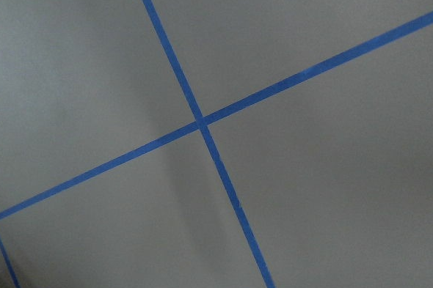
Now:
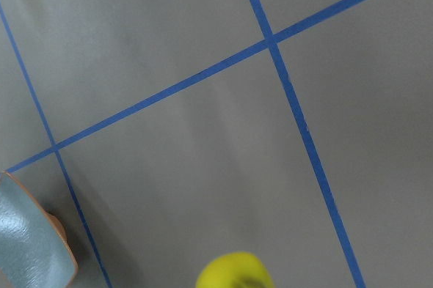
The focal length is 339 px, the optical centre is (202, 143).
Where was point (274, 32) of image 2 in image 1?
[204, 115]
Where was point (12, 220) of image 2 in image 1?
out of view
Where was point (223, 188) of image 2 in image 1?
[163, 263]
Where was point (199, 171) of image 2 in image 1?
[140, 246]
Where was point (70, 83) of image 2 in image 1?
[7, 155]
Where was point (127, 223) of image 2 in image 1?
out of view
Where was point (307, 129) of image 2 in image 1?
[239, 206]
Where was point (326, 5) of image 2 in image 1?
[249, 93]
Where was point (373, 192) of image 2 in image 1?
[302, 266]
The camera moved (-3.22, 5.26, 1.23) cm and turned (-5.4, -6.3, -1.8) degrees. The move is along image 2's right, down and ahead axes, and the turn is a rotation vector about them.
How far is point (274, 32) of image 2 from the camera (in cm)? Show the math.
Match in image 1: (204, 115)
Lens distortion: small
Without the rotation = (204, 115) rotated by (5.4, 6.3, 1.8) degrees = (243, 83)
Parallax in y = 83 - 32 = 51 px
Pixels from centre = 83 - 143 = -60 px
Depth = (focal length × move down - pixels from centre × move ahead) / parallax = (339 × 5.26 - (-60) × 1.23) / 51 = (1783.14 - (-73.8)) / 51 = 1856.94 / 51 = 36.4 cm
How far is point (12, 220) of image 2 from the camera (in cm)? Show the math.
Match in image 1: out of view, so can't triangulate
Estimated depth ≈ 57.6 cm
